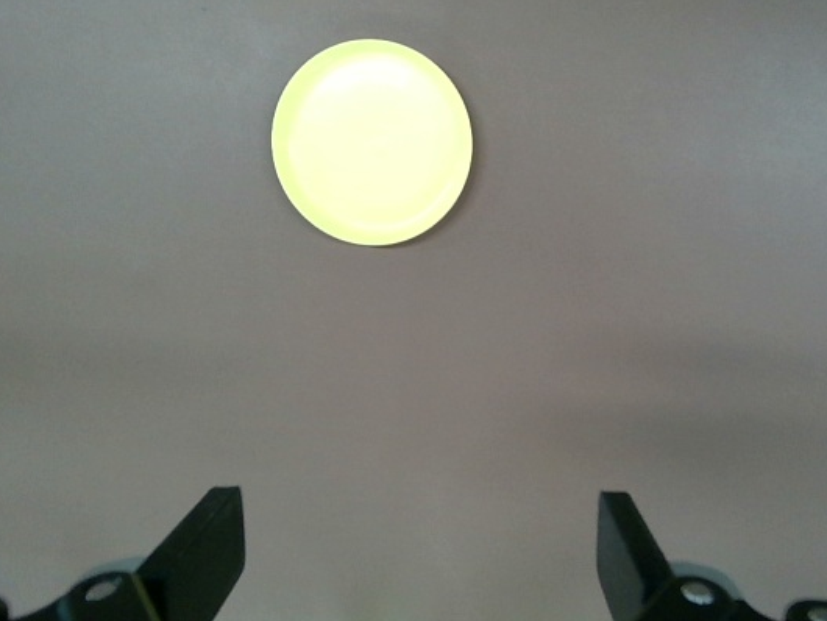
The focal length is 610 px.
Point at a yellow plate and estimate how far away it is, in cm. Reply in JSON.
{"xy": [372, 124], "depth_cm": 56.6}
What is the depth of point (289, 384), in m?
0.618
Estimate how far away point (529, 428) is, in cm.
61.6
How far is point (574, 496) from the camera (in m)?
0.626
